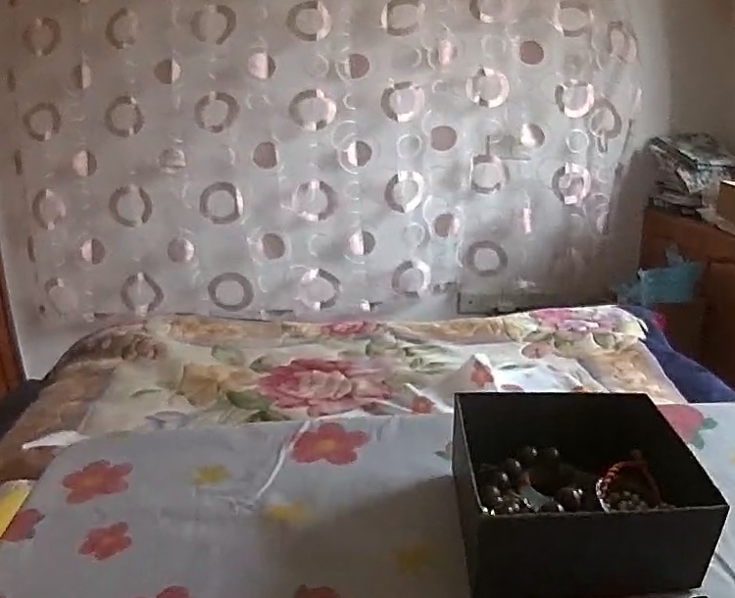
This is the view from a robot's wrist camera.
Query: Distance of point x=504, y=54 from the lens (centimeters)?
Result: 201 cm.
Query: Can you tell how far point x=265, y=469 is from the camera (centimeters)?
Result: 39 cm.
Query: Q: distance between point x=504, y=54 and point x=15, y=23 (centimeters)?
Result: 176 cm.
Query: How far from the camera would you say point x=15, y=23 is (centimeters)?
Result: 176 cm.
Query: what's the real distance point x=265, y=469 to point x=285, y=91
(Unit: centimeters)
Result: 181 cm.
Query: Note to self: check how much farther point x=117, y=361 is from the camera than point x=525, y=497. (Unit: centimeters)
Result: 91 cm.
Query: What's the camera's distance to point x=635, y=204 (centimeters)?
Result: 221 cm.
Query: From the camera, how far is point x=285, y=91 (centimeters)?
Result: 198 cm.
